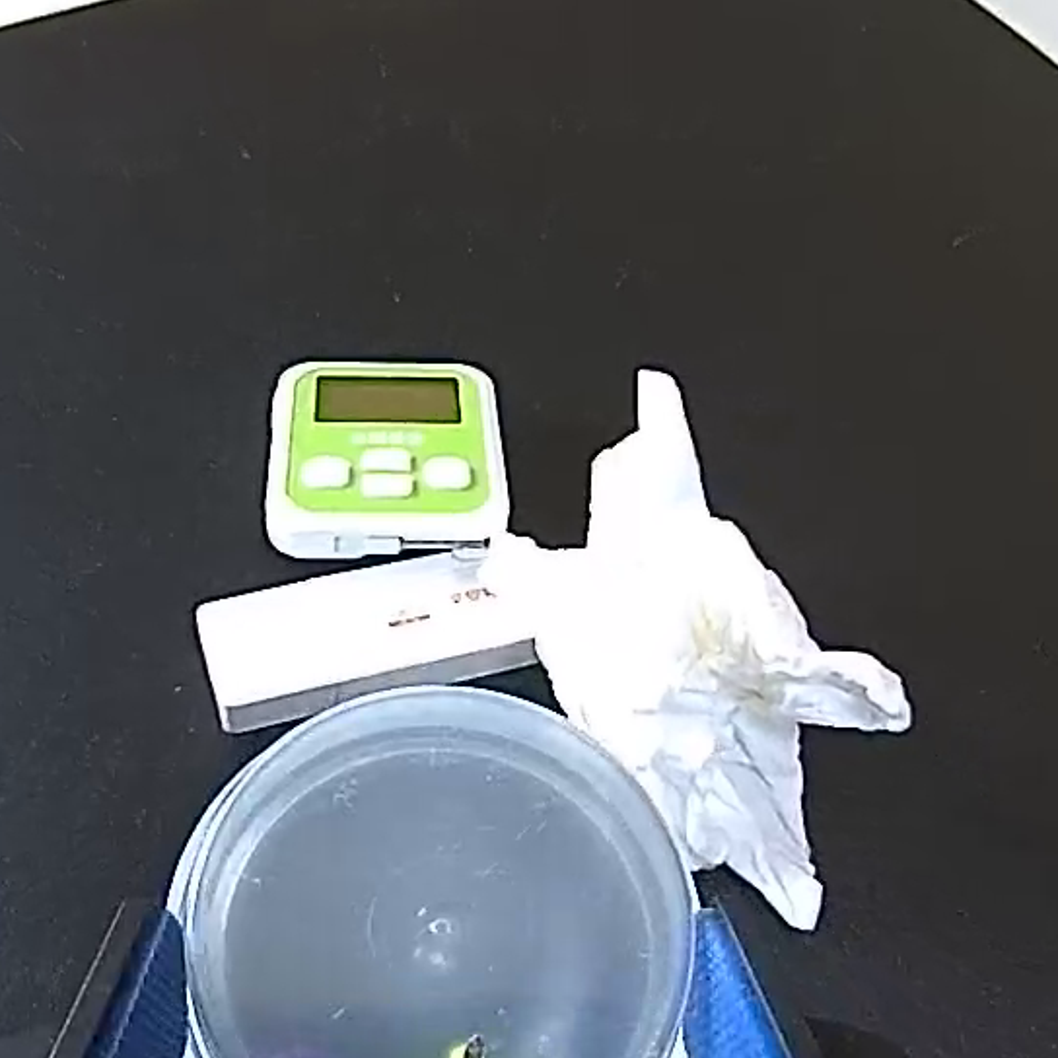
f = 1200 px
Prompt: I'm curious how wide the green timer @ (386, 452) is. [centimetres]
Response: About 4.0 cm.

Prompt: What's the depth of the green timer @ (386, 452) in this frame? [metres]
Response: About 0.201 m.

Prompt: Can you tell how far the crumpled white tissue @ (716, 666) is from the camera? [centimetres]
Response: About 17.0 cm.

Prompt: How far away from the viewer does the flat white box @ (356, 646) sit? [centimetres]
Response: About 18.4 cm.

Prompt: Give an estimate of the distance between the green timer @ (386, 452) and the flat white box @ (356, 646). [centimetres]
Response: About 3.7 cm.

